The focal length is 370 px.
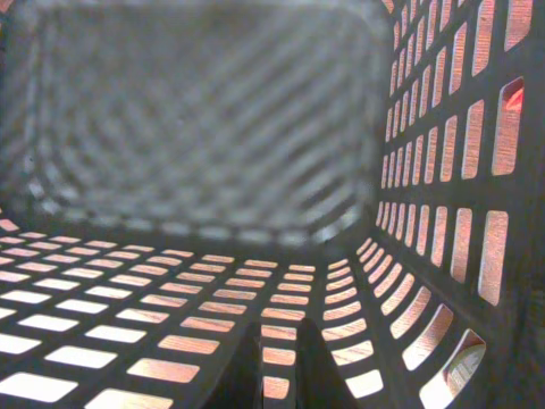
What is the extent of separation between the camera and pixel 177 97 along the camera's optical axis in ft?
1.099

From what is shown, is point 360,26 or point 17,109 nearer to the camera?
point 360,26

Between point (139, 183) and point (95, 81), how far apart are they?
0.106 meters

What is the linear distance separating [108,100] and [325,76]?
0.202m

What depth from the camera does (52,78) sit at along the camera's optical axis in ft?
1.177

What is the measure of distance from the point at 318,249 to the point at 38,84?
0.312m

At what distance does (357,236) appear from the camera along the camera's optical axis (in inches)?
12.18

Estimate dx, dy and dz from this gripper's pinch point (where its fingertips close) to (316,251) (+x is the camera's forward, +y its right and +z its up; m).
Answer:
(0.221, 0.035, -0.006)

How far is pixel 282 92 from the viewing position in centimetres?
31.7

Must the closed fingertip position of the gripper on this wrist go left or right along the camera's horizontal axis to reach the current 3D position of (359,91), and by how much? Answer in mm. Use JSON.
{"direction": "right", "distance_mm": 69}

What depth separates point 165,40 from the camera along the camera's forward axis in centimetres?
33.5

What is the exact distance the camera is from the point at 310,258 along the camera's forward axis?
31.7 cm

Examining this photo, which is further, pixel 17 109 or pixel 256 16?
pixel 17 109

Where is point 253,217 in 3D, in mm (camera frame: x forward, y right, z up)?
(325, -16, -12)

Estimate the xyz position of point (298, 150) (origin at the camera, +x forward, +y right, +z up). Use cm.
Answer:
(31.6, 2.2, 4.6)

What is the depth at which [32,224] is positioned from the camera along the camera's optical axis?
14.42 inches

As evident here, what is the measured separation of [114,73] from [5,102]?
0.394ft

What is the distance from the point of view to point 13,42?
0.365m

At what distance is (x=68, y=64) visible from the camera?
35.5cm

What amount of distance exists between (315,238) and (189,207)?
117mm

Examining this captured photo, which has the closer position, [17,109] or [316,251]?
[316,251]

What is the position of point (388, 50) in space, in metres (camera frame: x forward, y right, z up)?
(0.297, 0.096, 0.126)

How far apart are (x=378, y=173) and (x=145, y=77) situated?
0.742ft

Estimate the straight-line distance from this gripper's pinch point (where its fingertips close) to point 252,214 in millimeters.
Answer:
233
